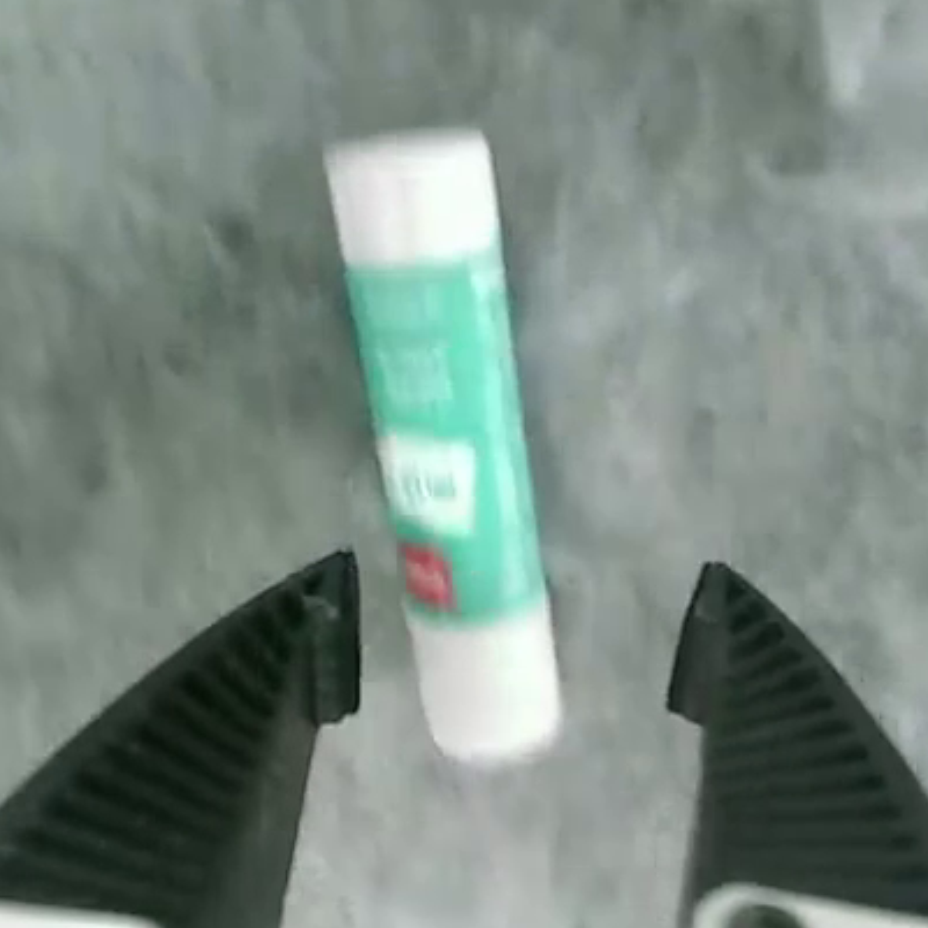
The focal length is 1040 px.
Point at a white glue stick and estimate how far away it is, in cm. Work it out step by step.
Pixel: (439, 435)
Endpoints: (379, 460), (523, 435)
Span in the image = √((523 − 379)² + (460 − 435)²) = 146 px
Real span ≈ 1.9 cm
Depth = focal length × real span ÷ span in the image = 1040 × 1.9 ÷ 146 = 13.5 cm
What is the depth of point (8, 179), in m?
0.136
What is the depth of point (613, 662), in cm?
16.3
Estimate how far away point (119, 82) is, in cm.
13.3
